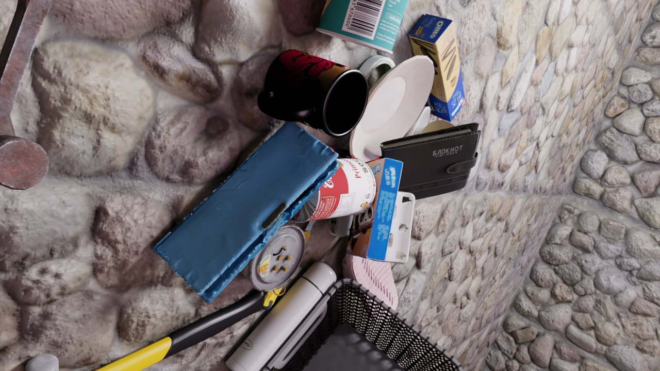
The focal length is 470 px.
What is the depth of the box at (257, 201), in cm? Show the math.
Edge pixels: (178, 275), (317, 138)
Real span across the line of sight ≈ 23.1 cm
Span in pixels = √((317 − 178)² + (275 − 138)²) = 195 px
Depth = focal length × real span / span in pixels = 470 × 23.1 / 195 = 55.7 cm
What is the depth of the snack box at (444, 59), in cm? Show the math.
Edge pixels: (424, 14), (450, 121)
Real span across the line of sight ≈ 19.3 cm
Span in pixels = √((450 − 424)² + (121 − 14)²) = 110 px
Depth = focal length × real span / span in pixels = 470 × 19.3 / 110 = 82.5 cm
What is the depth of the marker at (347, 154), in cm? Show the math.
Edge pixels: (329, 147), (380, 157)
Real span across the line of sight ≈ 8.4 cm
Span in pixels = √((380 − 329)² + (157 − 147)²) = 52 px
Depth = focal length × real span / span in pixels = 470 × 8.4 / 52 = 75.9 cm
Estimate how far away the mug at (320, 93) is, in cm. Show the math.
Edge pixels: (265, 76), (365, 108)
Real span across the line of sight ≈ 12.5 cm
Span in pixels = √((365 − 265)² + (108 − 76)²) = 105 px
Depth = focal length × real span / span in pixels = 470 × 12.5 / 105 = 56.0 cm
